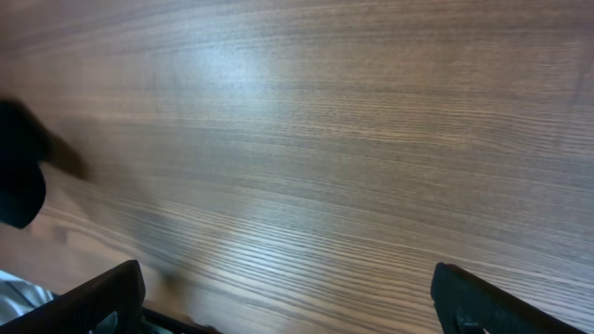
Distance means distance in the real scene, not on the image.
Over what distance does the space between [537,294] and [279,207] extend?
292 millimetres

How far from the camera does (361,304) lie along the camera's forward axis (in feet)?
1.255

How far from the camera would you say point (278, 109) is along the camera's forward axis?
0.366m

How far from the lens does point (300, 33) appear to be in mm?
336

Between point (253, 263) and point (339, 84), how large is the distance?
0.906 ft

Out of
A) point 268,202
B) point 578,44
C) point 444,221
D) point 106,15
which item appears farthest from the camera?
point 106,15

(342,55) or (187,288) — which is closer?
(342,55)

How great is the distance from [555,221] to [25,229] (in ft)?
3.091

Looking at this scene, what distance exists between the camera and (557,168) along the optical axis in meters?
0.272

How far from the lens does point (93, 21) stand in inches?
17.84

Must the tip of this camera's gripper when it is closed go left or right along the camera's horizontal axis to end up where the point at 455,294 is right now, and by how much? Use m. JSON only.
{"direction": "right", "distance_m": 0.045}

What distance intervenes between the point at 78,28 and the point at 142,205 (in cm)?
29.7

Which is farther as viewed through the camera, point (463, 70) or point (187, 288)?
point (187, 288)

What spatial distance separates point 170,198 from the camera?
0.472m

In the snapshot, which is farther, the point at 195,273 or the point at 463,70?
the point at 195,273

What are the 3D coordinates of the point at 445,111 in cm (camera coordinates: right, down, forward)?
(15.1, -5.4, 29.7)

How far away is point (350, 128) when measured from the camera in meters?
0.338

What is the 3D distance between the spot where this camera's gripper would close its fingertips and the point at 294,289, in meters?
0.352

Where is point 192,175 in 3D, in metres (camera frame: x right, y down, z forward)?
(-0.149, 0.014, 0.444)

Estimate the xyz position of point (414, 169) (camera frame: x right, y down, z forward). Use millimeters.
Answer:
(129, 3, 321)

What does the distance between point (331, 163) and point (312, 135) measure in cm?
4.0

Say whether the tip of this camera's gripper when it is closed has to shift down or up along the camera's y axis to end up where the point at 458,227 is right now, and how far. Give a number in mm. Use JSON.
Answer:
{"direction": "down", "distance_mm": 30}

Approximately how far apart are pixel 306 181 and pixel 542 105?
0.244 m

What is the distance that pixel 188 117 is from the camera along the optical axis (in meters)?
0.422

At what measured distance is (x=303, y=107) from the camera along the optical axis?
0.353 meters

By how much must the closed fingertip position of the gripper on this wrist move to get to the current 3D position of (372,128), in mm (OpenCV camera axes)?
(86, -76, 233)

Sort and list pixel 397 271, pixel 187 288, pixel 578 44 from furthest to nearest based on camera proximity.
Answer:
pixel 187 288 > pixel 397 271 > pixel 578 44
